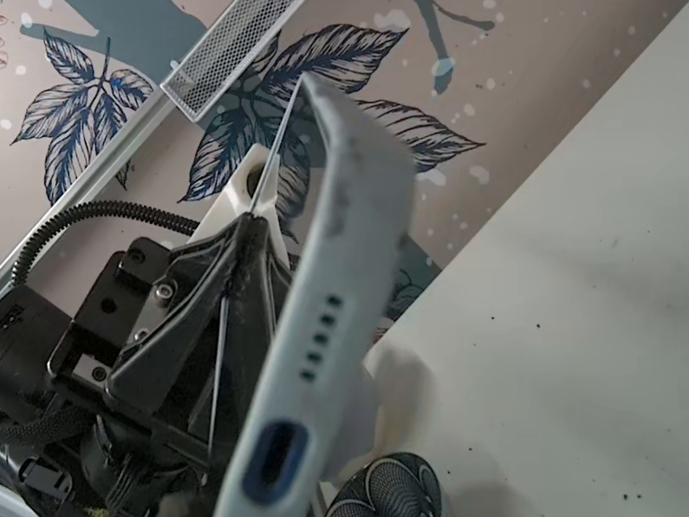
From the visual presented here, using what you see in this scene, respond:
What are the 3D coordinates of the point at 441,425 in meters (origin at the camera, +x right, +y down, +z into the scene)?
(0.075, 0.129, 0.536)

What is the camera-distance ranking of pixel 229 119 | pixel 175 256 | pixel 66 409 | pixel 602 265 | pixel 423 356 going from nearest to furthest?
pixel 175 256, pixel 66 409, pixel 602 265, pixel 423 356, pixel 229 119

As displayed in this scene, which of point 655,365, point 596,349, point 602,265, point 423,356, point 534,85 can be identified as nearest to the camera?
point 655,365

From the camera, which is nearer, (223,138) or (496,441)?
(496,441)

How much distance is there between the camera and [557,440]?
44.2 centimetres

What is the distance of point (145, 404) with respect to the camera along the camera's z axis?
0.688 feet

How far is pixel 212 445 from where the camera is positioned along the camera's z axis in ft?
0.706

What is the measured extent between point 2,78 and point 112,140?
0.479 ft

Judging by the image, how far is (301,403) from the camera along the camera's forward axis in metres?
0.069

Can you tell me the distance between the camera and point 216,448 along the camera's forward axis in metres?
0.215

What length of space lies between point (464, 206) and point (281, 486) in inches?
28.58

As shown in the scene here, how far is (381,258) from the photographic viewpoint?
0.068 metres

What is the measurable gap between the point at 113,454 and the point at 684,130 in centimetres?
52.9

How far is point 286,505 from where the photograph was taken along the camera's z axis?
0.072 meters

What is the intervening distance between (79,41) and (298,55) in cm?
26.2

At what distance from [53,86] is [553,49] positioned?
607 mm

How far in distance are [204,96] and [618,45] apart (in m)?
0.512

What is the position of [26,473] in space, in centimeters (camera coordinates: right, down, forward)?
(-19.0, 12.0, 33.1)

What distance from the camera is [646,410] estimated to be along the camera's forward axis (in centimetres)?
41.1

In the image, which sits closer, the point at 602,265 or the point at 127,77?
the point at 602,265

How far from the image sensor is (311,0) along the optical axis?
26.82 inches

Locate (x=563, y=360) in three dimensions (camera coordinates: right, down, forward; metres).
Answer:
(0.156, 0.068, 0.487)
